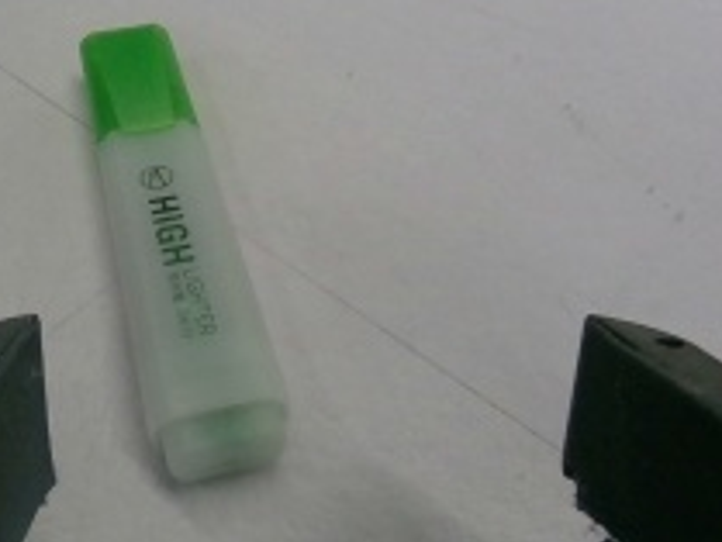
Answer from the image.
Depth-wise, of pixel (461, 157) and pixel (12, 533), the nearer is pixel (12, 533).
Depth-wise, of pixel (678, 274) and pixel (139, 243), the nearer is pixel (139, 243).
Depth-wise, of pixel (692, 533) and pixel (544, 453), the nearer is pixel (692, 533).
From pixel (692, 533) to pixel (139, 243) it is 0.108 metres.
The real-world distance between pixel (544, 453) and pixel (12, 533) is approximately 0.099 metres.
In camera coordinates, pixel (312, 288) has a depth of 0.163 metres.
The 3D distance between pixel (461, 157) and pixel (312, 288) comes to 0.055 metres.
